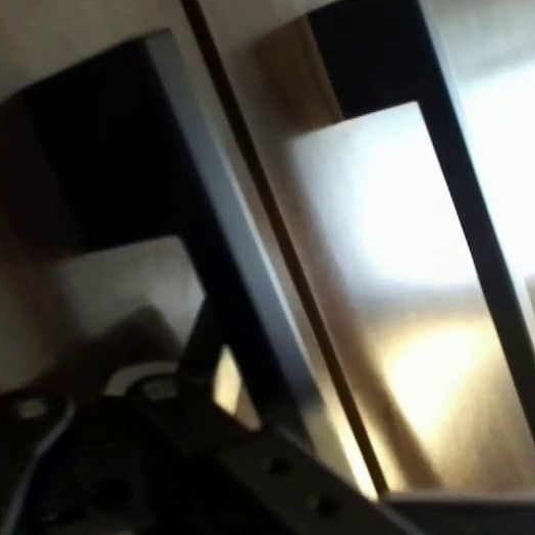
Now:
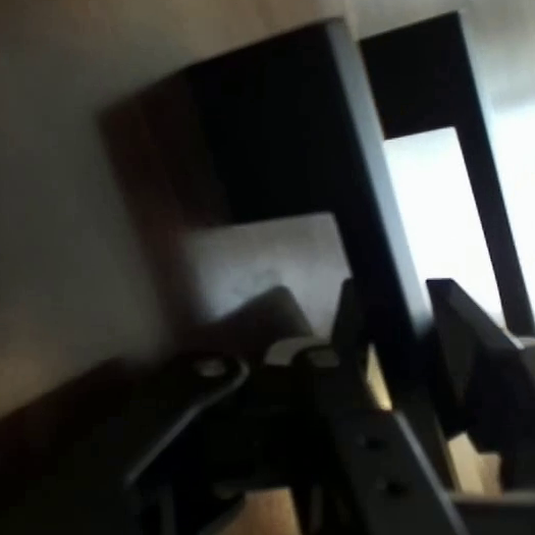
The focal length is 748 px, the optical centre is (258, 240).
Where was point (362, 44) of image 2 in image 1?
[309, 18]
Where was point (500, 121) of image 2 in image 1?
[470, 92]
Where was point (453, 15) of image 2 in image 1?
out of view
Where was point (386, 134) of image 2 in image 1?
[343, 113]
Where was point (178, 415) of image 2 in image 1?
on the gripper
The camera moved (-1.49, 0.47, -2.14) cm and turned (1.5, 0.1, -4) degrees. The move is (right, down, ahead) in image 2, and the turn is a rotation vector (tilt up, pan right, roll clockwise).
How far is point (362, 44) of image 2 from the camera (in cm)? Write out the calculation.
Match in image 1: (309, 18)
Lens distortion: small
Without the rotation = (309, 18) rotated by (-1.5, -0.1, 4) degrees = (322, 43)
Shift in x = 322 - 362 = -40 px
Pixels from centre = 322 - 258 = 64 px
Depth = (focal length * move right - pixels from centre * move ahead) / shift = (748 * (-1.49) - 64 * (-2.14)) / (-40) = (-1114.52 - (-136.96)) / (-40) = -977.56 / (-40) = 24.4 cm
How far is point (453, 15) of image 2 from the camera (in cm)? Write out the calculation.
Match in image 1: out of view, so can't triangulate
Estimated depth ≈ 22.5 cm
